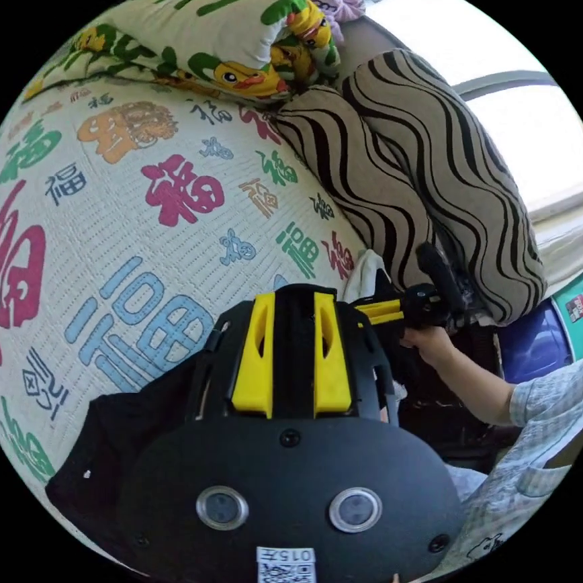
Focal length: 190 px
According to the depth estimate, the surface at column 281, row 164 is 0.448 meters from the camera.
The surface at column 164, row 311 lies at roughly 0.208 meters from the camera.
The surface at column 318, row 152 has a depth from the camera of 0.481 meters.
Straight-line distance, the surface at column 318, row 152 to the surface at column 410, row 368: 0.703 meters.
